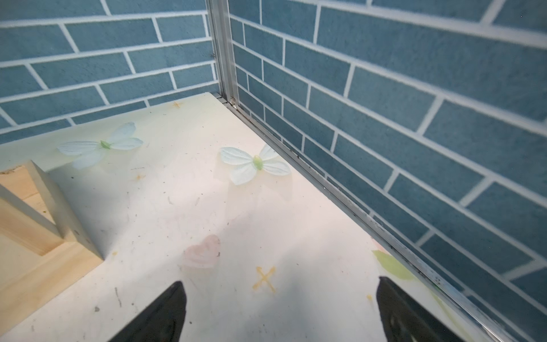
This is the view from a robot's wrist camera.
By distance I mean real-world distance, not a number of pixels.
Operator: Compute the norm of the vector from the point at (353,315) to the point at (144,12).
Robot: ~48.7 centimetres
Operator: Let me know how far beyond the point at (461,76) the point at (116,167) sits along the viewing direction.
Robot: ~12.0 centimetres
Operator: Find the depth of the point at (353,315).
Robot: ~16.8 centimetres
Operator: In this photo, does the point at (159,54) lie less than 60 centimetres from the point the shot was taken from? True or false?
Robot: true
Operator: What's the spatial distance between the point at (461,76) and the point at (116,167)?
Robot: ~40.3 centimetres
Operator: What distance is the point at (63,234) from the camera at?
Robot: ~16.1 centimetres
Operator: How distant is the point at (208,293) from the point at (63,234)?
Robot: ~13.0 centimetres
